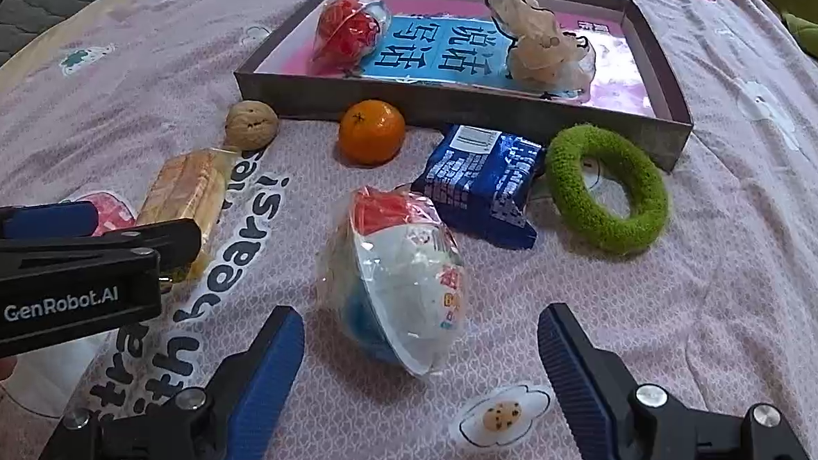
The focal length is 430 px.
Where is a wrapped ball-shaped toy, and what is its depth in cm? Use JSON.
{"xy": [397, 288], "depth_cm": 13.0}
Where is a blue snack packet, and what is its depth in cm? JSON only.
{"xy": [484, 184], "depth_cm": 19.0}
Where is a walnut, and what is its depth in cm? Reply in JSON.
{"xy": [251, 125], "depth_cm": 25.0}
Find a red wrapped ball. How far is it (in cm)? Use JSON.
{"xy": [348, 31], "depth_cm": 28.7}
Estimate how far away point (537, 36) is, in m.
0.25
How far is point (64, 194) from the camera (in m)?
0.22
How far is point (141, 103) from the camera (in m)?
0.29
